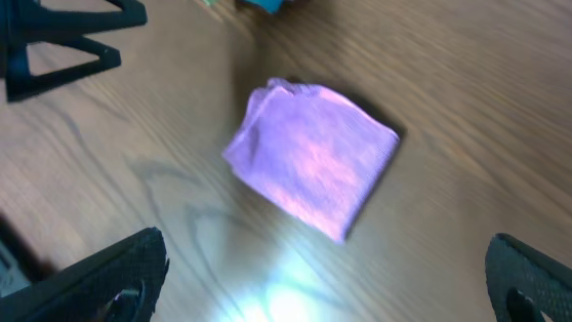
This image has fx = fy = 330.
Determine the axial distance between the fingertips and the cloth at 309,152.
23.0 cm.

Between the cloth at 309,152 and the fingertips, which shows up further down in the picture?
The fingertips.

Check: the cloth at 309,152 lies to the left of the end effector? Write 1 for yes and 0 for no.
1

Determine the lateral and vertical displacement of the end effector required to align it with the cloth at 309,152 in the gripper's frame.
1.6 cm to the left and 8.5 cm down.

